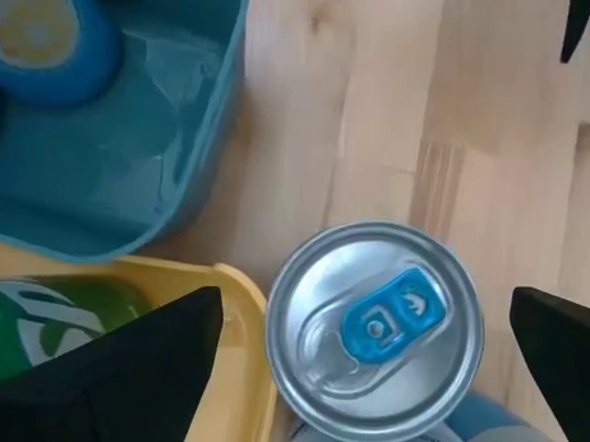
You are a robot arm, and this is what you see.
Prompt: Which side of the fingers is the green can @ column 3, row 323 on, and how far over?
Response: left: 4.1 inches

